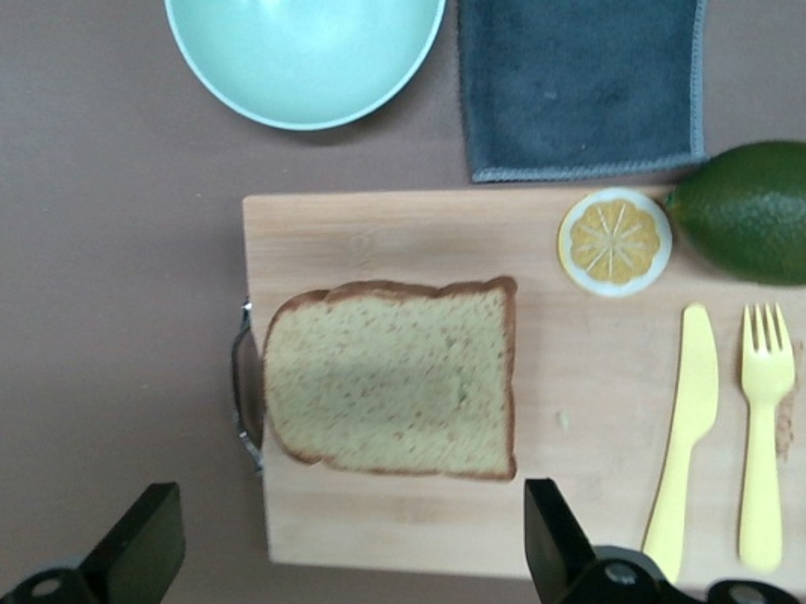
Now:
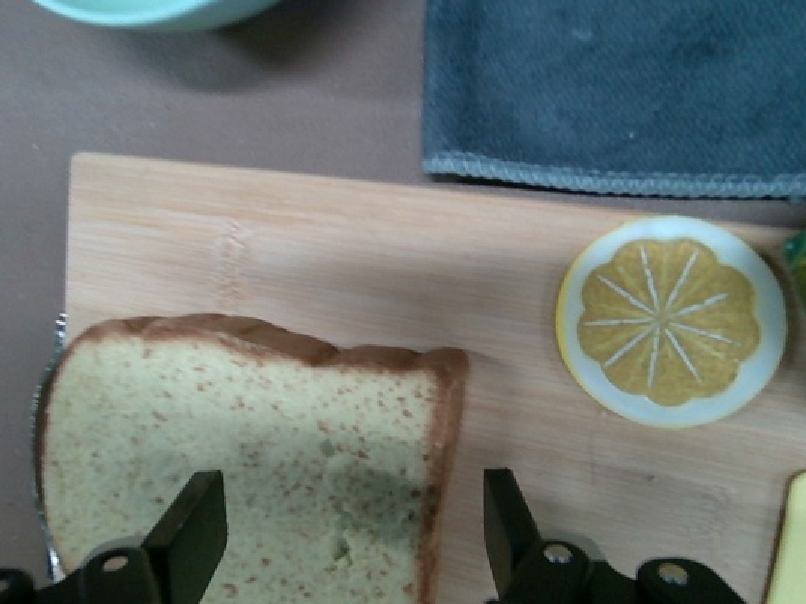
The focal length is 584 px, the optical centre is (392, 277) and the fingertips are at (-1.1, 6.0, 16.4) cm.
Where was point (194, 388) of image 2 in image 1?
[363, 324]
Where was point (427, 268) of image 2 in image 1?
[484, 234]
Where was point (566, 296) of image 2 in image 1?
[562, 238]
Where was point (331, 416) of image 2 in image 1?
[448, 324]
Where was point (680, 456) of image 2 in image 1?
[629, 310]
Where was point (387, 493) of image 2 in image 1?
[485, 358]
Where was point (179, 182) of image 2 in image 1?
[322, 206]
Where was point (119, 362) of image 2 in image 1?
[311, 319]
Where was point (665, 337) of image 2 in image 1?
[615, 250]
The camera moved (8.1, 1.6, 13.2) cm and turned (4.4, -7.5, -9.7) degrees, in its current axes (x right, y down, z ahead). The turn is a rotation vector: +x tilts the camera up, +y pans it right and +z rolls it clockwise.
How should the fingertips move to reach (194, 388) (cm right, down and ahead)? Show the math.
Match in image 1: (363, 324)
Lens distortion: small
Without the rotation = (363, 324) rotated by (-4.4, 7.5, 9.7) degrees = (428, 370)
Parallax in x = 428 - 194 = 234 px
Pixels from centre = 428 - 392 = 36 px
Depth = (focal length * move right - pixels from centre * move ahead) / parallax = (584 * 8.1 - 36 * 13.2) / 234 = (4730.4 - 475.2) / 234 = 4255.2 / 234 = 18.2 cm
Right of the camera = (x - centre x) * depth / focal length = (194 - 392) * 18.2 / 584 = -6.2 cm
Down from the camera = (y - centre y) * depth / focal length = (388 - 277) * 18.2 / 584 = 3.5 cm
From the fingertips = (right, down, depth) - fingertips = (-6.2, 3.5, 18.2) - (-1.1, 6.0, 16.4) = (-5.1, -2.5, 1.8) cm
Would closing now pinch that exact spot? no
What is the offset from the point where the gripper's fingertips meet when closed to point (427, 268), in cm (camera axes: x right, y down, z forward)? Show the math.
Match in image 1: (484, 234)
Lens distortion: small
Without the rotation = (484, 234) rotated by (-4.4, 7.5, 9.7) degrees = (566, 301)
Parallax in x = 566 - 427 = 139 px
Pixels from centre = 566 - 392 = 174 px
Depth = (focal length * move right - pixels from centre * move ahead) / parallax = (584 * 8.1 - 174 * 13.2) / 139 = (4730.4 - 2296.8) / 139 = 2433.6 / 139 = 17.5 cm
Right of the camera = (x - centre x) * depth / focal length = (427 - 392) * 17.5 / 584 = 1.0 cm
Down from the camera = (y - centre y) * depth / focal length = (268 - 277) * 17.5 / 584 = -0.3 cm
From the fingertips = (right, down, depth) - fingertips = (1.0, -0.3, 17.5) - (-1.1, 6.0, 16.4) = (2.1, -6.3, 1.1) cm
Would closing now pinch that exact spot? no
